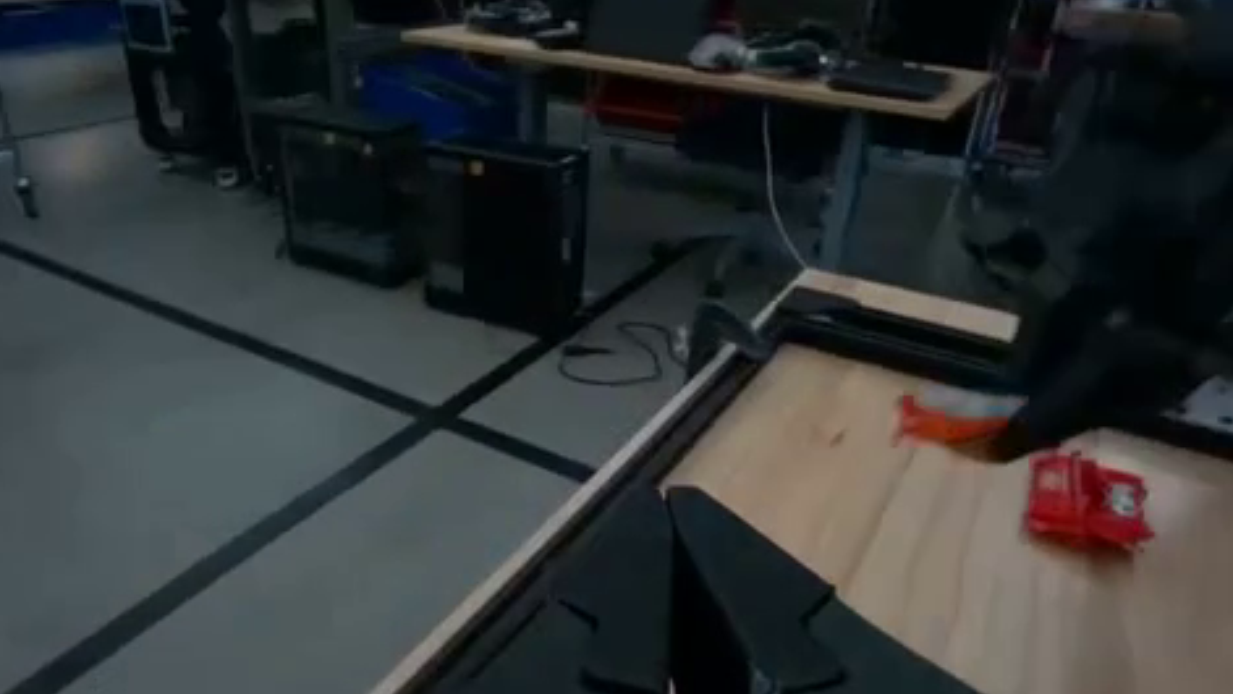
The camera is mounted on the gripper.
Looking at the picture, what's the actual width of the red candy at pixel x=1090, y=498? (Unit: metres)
Approximately 0.069 metres.
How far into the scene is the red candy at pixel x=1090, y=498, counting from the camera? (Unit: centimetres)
Approximately 52.6 centimetres.
